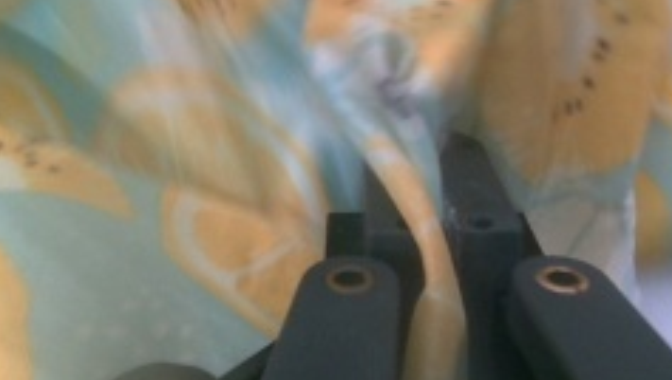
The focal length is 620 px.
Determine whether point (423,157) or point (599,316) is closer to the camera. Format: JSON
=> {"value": "point (599,316)"}
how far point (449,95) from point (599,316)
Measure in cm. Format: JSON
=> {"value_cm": 4.3}
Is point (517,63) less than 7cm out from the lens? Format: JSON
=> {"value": false}
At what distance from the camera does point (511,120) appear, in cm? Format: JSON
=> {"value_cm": 11.2}
